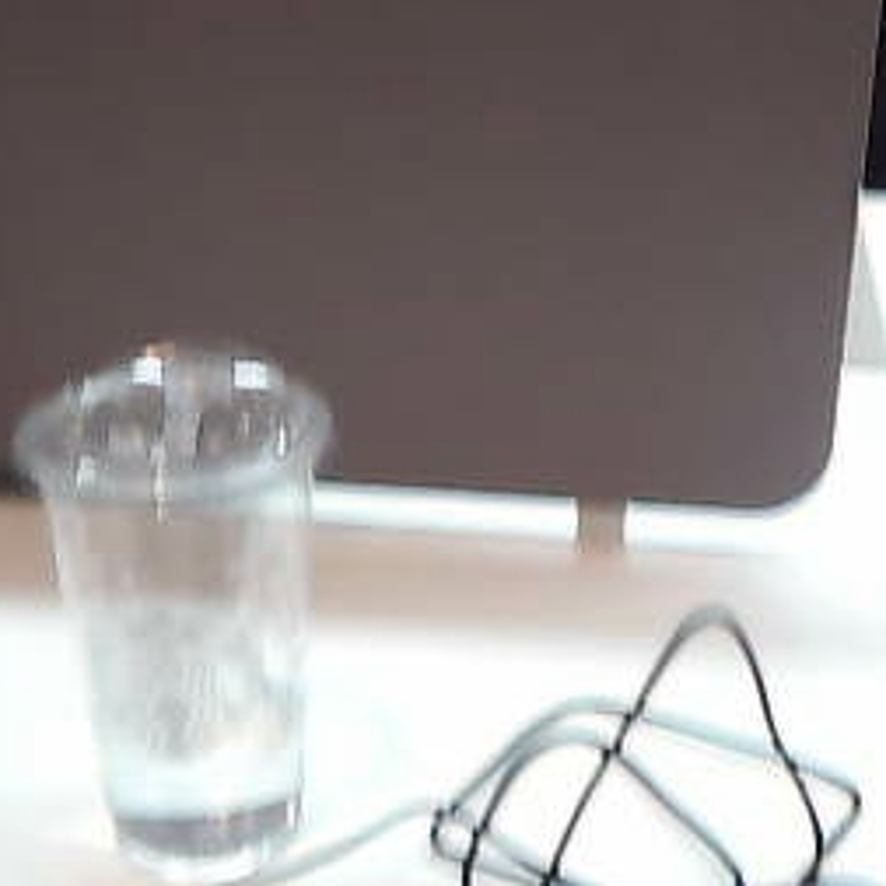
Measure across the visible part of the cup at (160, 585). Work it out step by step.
Real size ≈ 16.7 cm
Endpoints: (140, 862), (178, 349)
Size in pixels = √((178 - 140)² + (862 - 349)²) = 514 px
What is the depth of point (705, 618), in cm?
67.4
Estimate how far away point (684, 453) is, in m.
0.70
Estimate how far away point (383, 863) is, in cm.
52.3
